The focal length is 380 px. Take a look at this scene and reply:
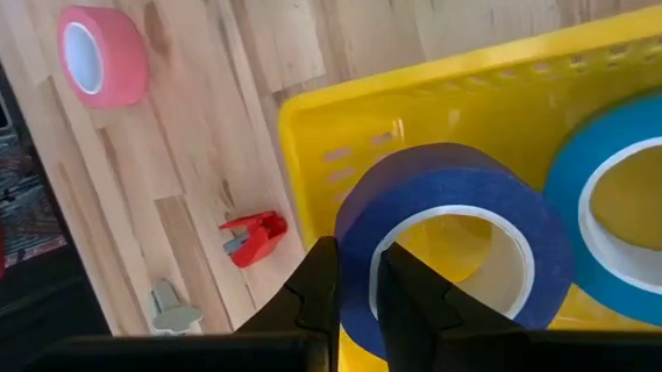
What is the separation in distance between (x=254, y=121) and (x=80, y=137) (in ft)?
0.684

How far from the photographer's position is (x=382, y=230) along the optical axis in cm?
10.1

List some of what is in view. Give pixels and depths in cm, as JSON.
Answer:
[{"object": "purple tape roll", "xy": [446, 234], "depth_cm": 16.0}, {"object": "blue tape roll", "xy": [632, 210], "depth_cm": 11.9}]

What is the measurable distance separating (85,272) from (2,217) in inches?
16.56

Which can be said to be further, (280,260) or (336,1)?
(280,260)

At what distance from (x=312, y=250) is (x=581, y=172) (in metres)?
0.083

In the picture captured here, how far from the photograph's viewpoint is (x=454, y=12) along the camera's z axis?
0.134m

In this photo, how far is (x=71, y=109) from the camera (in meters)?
0.311

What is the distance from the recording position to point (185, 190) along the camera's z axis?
255 millimetres

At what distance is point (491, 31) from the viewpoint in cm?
13.0

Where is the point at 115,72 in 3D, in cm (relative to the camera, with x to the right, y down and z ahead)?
(-13.4, -7.1, 23.0)

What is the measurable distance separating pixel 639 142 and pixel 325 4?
122mm

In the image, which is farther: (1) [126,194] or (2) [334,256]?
(1) [126,194]

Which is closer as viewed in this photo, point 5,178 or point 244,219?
point 244,219

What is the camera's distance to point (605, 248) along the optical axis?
0.116 m

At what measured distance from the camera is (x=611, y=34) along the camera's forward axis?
0.234 ft

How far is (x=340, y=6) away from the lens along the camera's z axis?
15.7cm

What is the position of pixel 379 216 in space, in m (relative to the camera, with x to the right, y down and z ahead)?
(0.013, 0.008, 0.100)
